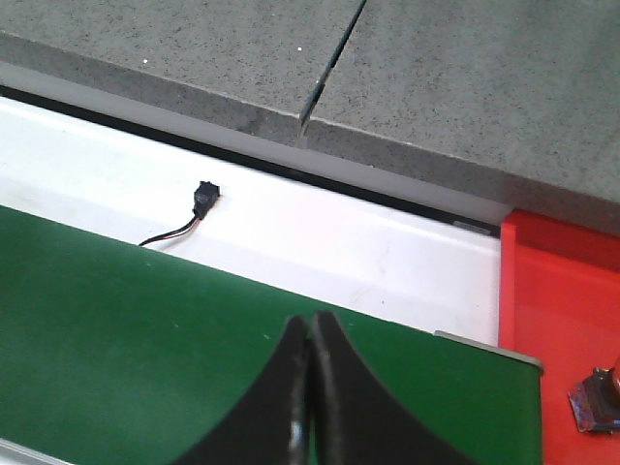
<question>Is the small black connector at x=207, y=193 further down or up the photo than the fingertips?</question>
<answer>up</answer>
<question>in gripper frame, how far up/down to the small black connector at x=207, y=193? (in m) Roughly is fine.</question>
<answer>down 0.07 m</answer>
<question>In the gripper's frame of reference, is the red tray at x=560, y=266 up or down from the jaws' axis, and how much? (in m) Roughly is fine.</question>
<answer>down 0.14 m</answer>
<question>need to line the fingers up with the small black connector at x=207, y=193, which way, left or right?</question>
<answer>left</answer>
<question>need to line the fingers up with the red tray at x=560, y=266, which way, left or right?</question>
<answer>right</answer>
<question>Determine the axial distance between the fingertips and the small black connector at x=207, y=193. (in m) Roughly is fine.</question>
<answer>roughly 0.37 m</answer>
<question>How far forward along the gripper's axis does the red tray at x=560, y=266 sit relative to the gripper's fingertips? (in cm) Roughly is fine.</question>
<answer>roughly 34 cm</answer>
